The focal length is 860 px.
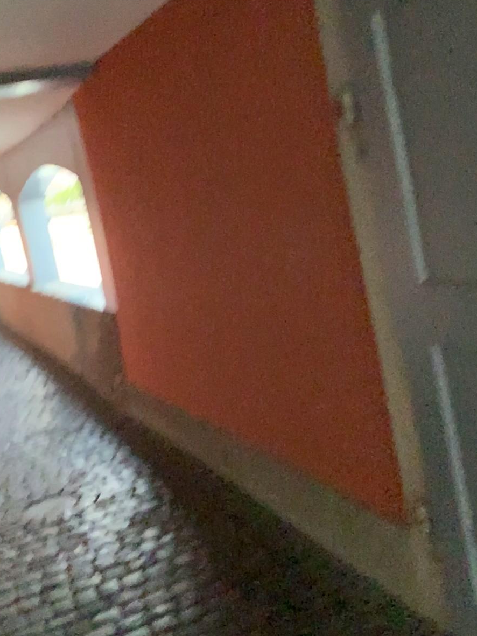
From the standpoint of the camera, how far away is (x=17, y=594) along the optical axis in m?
3.21

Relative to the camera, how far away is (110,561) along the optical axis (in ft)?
10.9

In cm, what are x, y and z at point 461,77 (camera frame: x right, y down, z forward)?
(49, -53, 189)

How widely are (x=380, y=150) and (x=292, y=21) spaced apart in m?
0.57

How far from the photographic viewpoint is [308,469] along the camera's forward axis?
3.18 meters

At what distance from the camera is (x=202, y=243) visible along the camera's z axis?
3.53 metres

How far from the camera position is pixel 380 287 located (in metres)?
2.39

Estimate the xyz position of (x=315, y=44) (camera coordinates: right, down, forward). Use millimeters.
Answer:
(220, -771, 2388)

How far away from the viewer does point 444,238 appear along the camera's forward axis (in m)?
2.09

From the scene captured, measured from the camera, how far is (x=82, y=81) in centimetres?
454

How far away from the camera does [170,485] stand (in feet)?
13.1

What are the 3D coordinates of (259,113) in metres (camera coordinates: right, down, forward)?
(0.07, -0.68, 2.83)

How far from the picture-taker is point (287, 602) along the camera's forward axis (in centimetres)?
286

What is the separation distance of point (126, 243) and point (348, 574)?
7.47ft

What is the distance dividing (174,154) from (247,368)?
3.15 ft

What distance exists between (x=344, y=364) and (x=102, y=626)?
3.87ft
